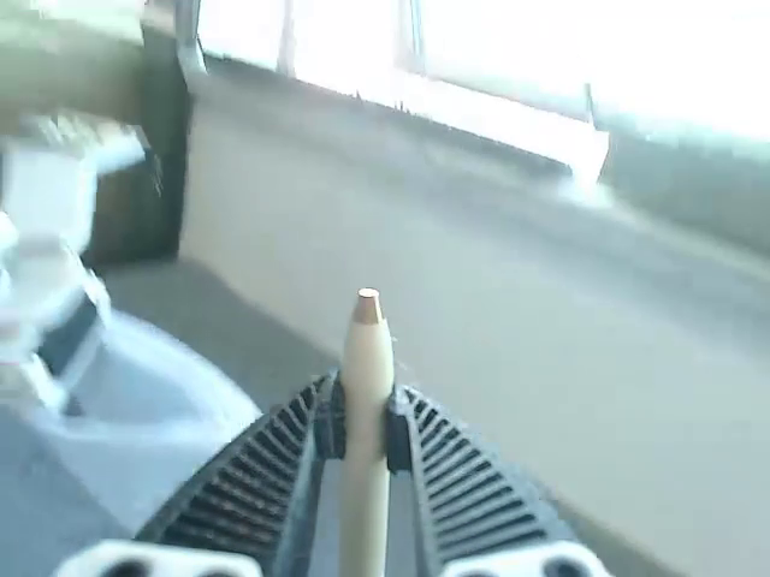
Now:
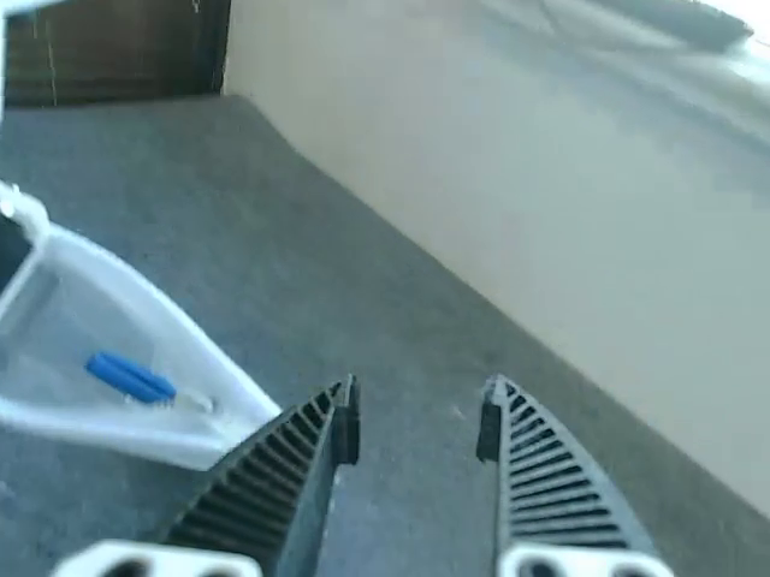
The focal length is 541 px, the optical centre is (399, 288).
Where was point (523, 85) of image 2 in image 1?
[425, 222]
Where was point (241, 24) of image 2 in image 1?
[196, 201]
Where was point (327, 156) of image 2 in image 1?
[275, 297]
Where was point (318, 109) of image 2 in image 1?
[265, 260]
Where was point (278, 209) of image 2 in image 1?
[235, 342]
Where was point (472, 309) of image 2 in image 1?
hidden
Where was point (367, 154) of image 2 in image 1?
[309, 290]
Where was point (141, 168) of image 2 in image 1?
hidden
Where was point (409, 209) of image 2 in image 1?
[349, 331]
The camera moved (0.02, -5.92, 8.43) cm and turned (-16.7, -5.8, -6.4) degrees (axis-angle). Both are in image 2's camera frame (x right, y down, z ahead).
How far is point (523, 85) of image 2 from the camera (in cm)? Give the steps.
Same point in image 1: (425, 222)
Lens distortion: small
Without the rotation = (425, 222) rotated by (16.7, 5.8, 6.4) degrees = (502, 56)
Parallax in y = 56 - 85 = -29 px
Pixels from centre = 56 - 288 = -232 px
Depth = (focal length × move down - pixels from centre × move ahead) / parallax = (541 × (-5.92) - (-232) × 8.43) / (-29) = (-3202.72 - (-1955.76)) / (-29) = -1246.96 / (-29) = 43.0 cm
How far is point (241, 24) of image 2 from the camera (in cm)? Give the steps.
Same point in image 1: (196, 201)
Lens distortion: small
Without the rotation = (196, 201) rotated by (16.7, 5.8, 6.4) degrees = (260, 11)
Parallax in x = 260 - 241 = 19 px
Pixels from centre = 260 - 399 = -139 px
Depth = (focal length × move right - pixels from centre × move ahead) / parallax = (541 × 0.02 - (-139) × 8.43) / 19 = (10.82 - (-1171.77)) / 19 = 1182.59 / 19 = 62.2 cm
